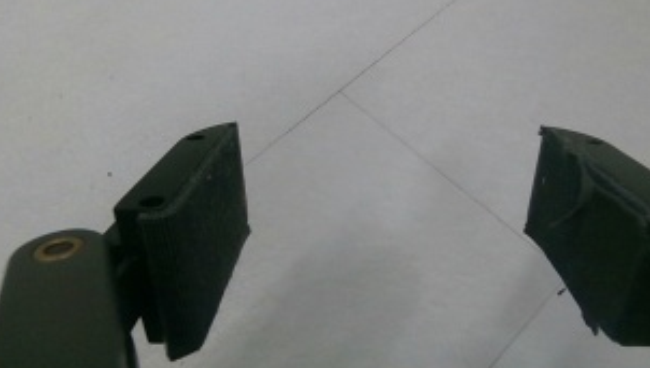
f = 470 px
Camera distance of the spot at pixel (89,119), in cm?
17 centimeters
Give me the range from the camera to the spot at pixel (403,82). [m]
0.16 meters
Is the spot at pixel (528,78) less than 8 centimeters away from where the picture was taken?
No
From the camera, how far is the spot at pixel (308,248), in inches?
5 inches
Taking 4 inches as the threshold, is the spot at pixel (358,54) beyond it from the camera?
Yes
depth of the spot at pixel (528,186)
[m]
0.14 meters
